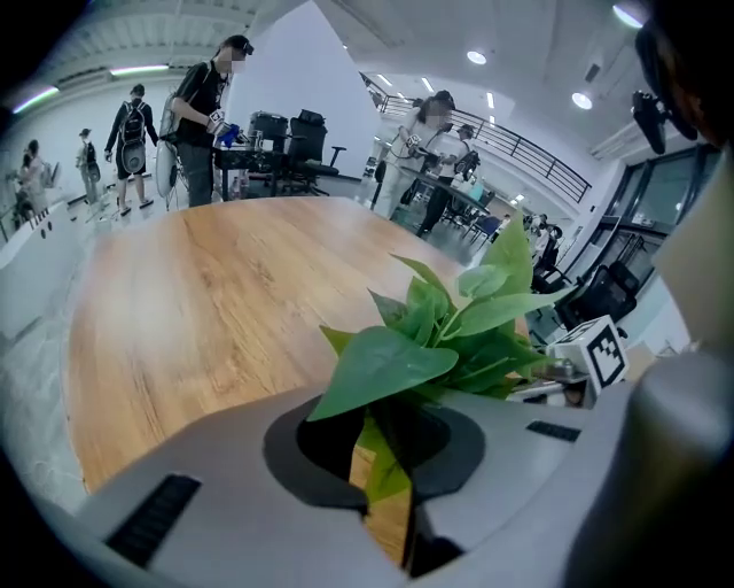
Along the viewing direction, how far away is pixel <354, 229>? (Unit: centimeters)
approximately 55.9 cm
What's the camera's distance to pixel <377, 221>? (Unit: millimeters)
approximately 703 mm
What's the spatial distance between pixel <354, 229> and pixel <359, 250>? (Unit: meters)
approximately 0.145 m
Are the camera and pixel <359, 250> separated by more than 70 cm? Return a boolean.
false
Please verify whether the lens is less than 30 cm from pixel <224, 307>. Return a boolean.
true
